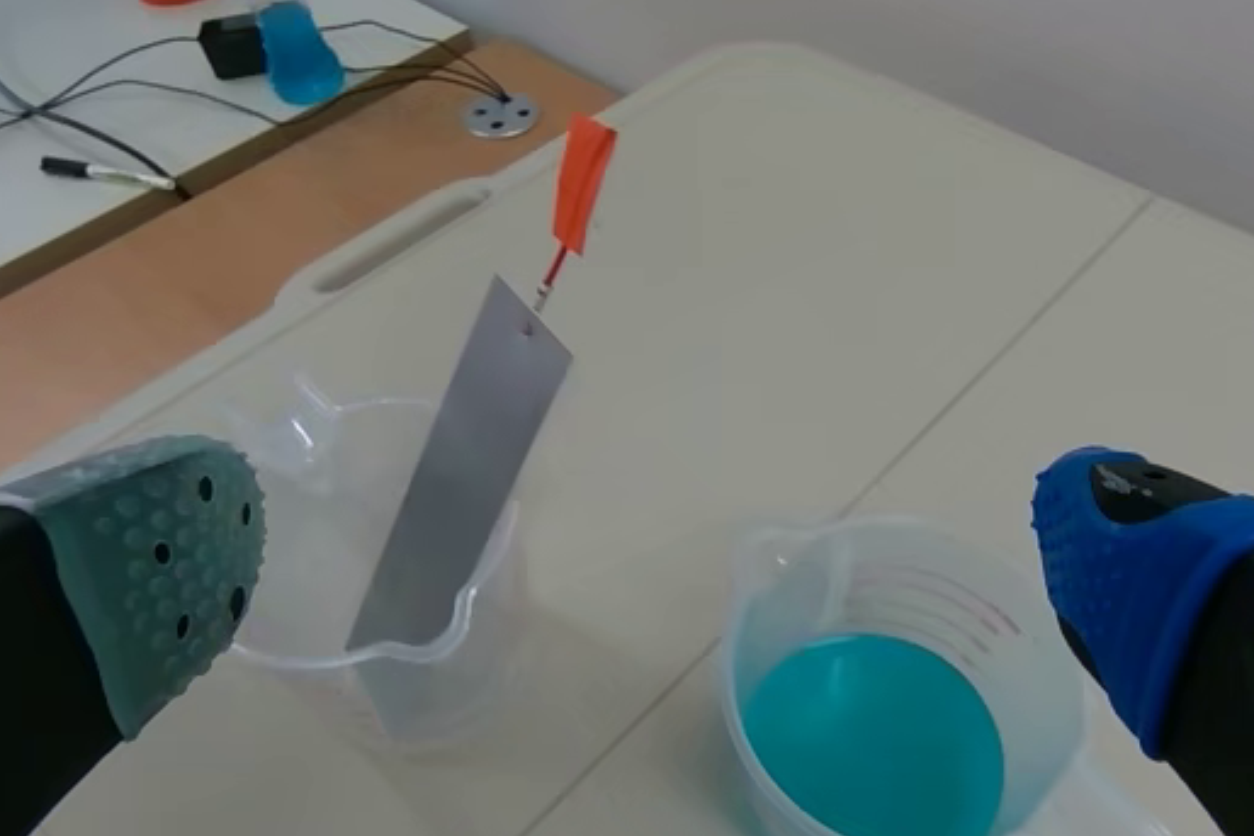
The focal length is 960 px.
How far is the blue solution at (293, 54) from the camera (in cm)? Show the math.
Actual size ≈ 6.0 cm
Opposite edges: (268, 67), (324, 39)
Size in pixels = √((324 - 268)² + (67 - 39)²) = 63 px
Distance from the camera = focal length × actual size / size in pixels = 960 × 6.0 / 63 = 91.4 cm
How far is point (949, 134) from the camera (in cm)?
51.6
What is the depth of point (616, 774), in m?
0.307
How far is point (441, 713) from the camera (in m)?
0.305
